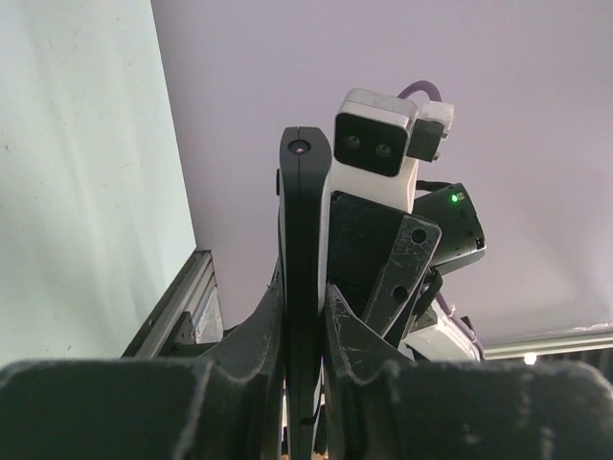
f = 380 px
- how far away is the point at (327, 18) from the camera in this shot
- 62.2 centimetres
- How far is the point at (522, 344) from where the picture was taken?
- 85.6 centimetres
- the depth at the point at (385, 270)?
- 20.2 centimetres
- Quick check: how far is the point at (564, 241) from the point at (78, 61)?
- 88.0 centimetres
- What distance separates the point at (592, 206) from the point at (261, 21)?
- 72.9 centimetres
